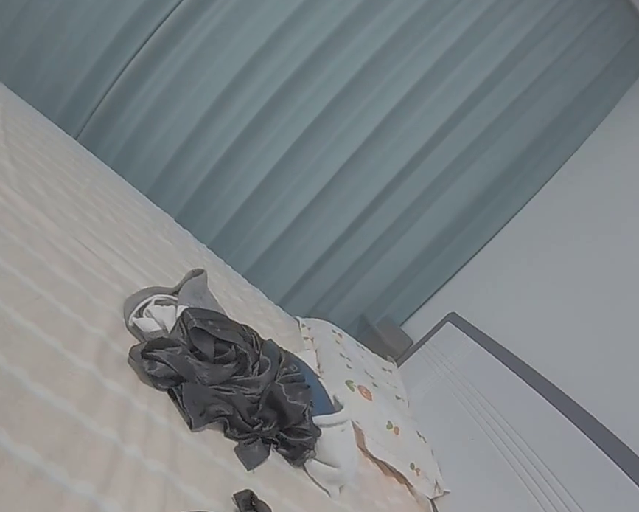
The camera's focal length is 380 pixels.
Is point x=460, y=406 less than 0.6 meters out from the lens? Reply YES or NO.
NO
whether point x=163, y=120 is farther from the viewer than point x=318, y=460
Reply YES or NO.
YES
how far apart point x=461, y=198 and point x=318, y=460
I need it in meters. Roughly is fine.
1.53
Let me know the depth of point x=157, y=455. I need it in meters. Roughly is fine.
0.34
